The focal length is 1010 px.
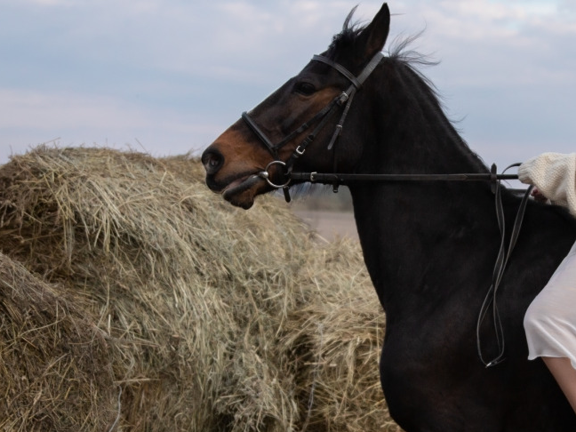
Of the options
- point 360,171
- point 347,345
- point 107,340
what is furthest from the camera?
point 347,345

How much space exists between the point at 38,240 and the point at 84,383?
1.16 metres

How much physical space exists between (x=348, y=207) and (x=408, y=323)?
3916 centimetres

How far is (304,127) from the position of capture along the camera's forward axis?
12.6ft

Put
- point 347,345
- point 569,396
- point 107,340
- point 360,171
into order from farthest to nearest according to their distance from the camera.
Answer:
1. point 347,345
2. point 107,340
3. point 360,171
4. point 569,396

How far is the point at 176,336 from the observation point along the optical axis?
5.29 meters

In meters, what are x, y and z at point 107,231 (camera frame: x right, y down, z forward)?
(-0.91, 0.09, 5.42)

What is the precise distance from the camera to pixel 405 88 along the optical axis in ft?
12.7

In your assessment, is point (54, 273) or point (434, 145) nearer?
point (434, 145)

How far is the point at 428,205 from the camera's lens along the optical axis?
12.5 ft

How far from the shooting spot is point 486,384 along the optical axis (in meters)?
3.51

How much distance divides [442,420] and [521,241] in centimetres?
75

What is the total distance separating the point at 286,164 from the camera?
3836 millimetres

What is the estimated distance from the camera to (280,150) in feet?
12.6

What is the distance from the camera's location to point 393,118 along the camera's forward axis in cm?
387

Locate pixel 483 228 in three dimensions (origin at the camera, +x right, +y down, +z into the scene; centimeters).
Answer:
(73, 4, 376)

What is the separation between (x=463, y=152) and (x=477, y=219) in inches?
10.4

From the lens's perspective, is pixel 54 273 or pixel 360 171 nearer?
pixel 360 171

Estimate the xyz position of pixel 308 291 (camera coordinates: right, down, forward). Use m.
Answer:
(0.12, 0.45, 6.19)

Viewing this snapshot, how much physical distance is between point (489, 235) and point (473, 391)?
613mm

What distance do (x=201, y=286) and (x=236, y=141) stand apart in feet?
6.19

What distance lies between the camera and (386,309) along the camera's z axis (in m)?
3.76

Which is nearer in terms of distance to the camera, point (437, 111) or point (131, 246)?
point (437, 111)
